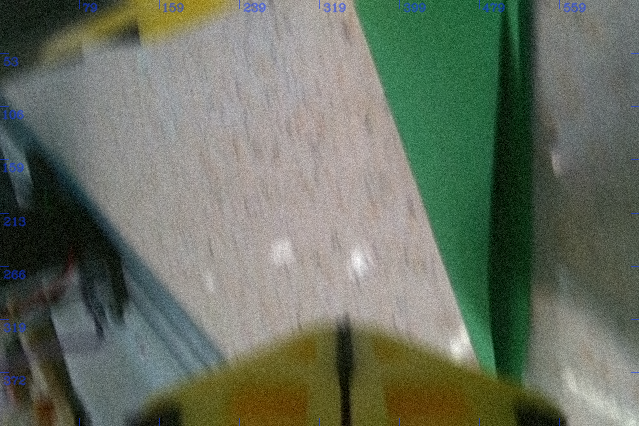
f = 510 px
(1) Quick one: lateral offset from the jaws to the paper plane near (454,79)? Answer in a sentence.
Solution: In the left-right direction, the paper plane near (454,79) is displaced from the claw by 0.021 m right.
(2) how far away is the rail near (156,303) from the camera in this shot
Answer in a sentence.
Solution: Looking through the camera, the rail near (156,303) is about 0.319 m away.
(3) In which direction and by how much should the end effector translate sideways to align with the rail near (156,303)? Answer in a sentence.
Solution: The side offset from the fingertips to the rail near (156,303) works out to 0.117 m left.
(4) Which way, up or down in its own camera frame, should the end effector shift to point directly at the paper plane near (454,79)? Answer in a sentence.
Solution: In the gripper's camera frame, the direction toward the paper plane near (454,79) is up.
